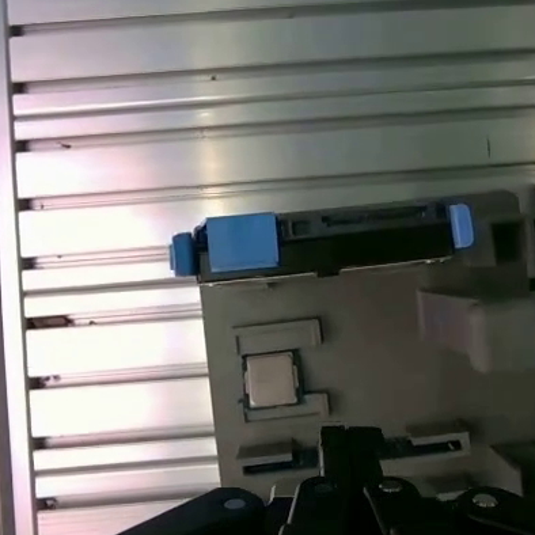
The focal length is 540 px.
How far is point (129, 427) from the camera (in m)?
0.357
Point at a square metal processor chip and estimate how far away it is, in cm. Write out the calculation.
Location: (272, 374)
Edges: (269, 355), (273, 406)
Size in pixels = √((273 - 269)² + (406 - 355)²) = 51 px
Actual size ≈ 3.2 cm
Depth = focal length × actual size / size in pixels = 540 × 3.2 / 51 = 33.9 cm
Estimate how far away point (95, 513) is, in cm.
35.5
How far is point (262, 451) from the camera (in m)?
0.337
